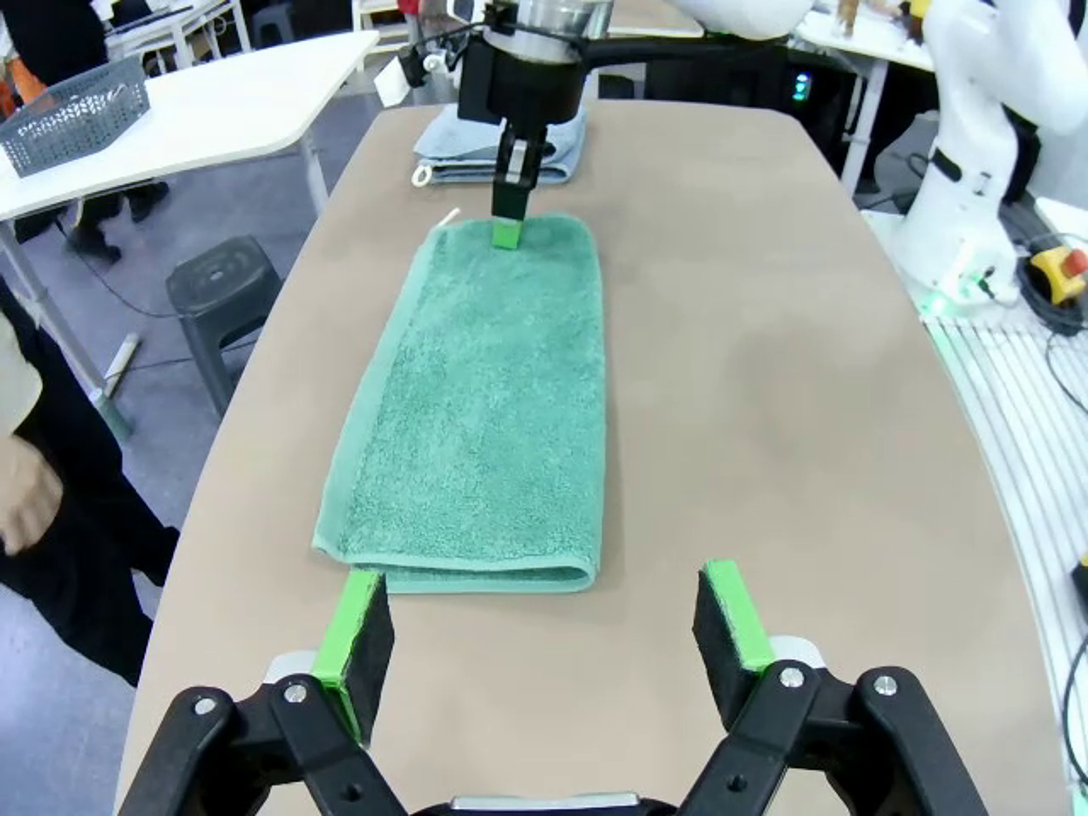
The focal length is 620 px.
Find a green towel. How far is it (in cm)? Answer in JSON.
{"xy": [466, 483], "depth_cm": 39.8}
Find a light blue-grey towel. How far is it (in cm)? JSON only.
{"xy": [459, 148], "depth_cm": 64.7}
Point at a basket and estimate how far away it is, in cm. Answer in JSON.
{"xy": [89, 109], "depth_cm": 86.4}
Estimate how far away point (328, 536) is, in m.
0.366
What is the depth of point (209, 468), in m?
0.414
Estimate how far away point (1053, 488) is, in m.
0.532
